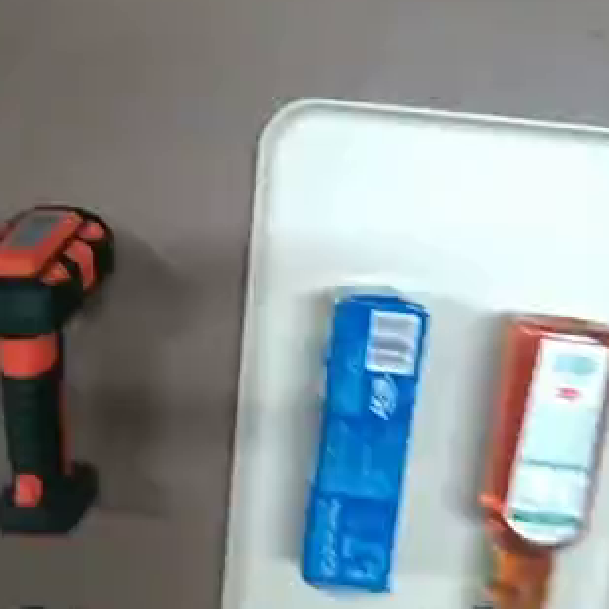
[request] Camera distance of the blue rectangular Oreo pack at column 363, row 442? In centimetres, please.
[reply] 44.0 centimetres
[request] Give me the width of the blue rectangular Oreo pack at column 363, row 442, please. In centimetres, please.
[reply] 5.1 centimetres
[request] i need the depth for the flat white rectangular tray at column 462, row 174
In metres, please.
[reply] 0.457 metres
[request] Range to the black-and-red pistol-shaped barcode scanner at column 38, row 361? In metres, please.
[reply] 0.422 metres
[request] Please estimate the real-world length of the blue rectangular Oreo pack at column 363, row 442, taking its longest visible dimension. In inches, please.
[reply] 7.0 inches
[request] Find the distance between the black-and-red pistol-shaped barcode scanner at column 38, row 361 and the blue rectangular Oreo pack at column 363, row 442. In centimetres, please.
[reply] 18.8 centimetres
